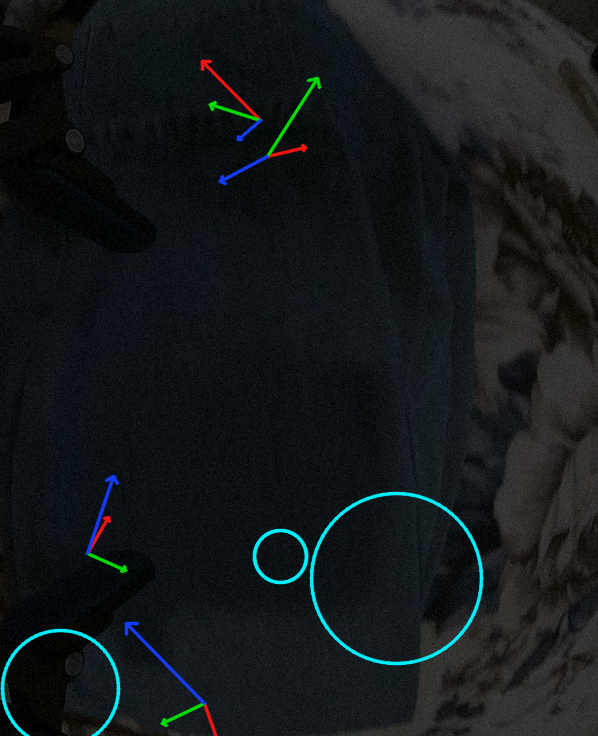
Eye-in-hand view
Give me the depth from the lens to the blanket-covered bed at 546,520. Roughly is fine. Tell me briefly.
Roughly 17 cm from the viewpoint.
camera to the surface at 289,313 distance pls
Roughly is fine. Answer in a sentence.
That's 14 cm.
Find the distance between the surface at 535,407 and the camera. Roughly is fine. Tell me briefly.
18 cm from the camera.
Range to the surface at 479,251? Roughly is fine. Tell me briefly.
About 19 cm.
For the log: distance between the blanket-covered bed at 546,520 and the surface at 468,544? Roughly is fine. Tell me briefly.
Somewhere around 6 cm.
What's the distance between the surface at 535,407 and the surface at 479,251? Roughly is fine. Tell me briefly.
About 10 cm.
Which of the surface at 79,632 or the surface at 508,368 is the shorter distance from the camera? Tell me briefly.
Going with the surface at 79,632.
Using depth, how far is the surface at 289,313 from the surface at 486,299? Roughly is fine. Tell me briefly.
Just about 13 cm.
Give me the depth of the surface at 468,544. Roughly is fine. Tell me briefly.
Looks like 16 cm.
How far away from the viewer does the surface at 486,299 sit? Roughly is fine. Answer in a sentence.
The camera is 19 cm from the surface at 486,299.
